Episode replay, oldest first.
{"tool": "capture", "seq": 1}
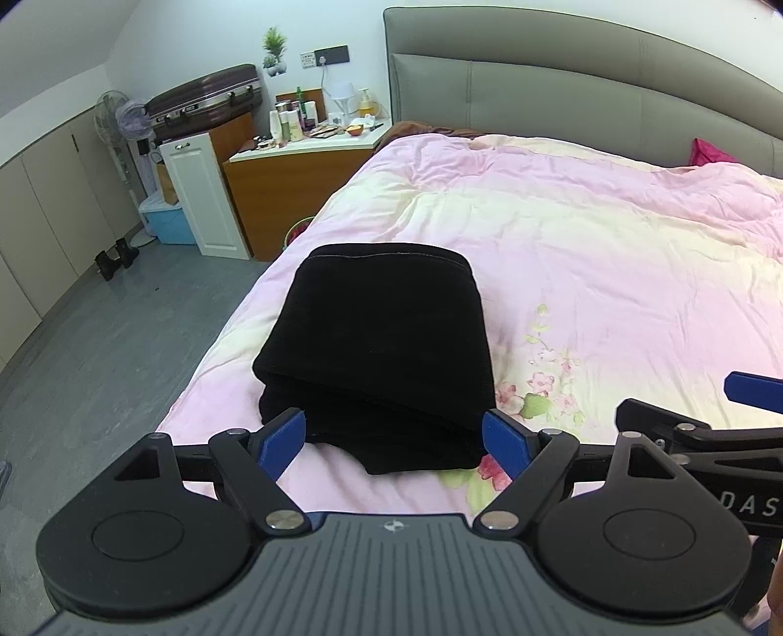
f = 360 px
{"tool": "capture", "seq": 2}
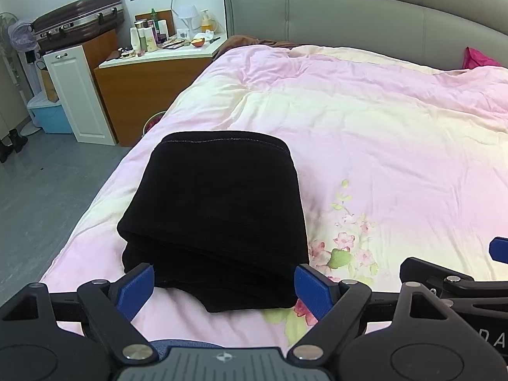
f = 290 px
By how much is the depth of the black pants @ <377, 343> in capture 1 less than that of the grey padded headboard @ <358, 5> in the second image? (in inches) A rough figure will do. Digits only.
23
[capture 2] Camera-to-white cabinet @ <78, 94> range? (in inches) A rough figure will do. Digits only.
66
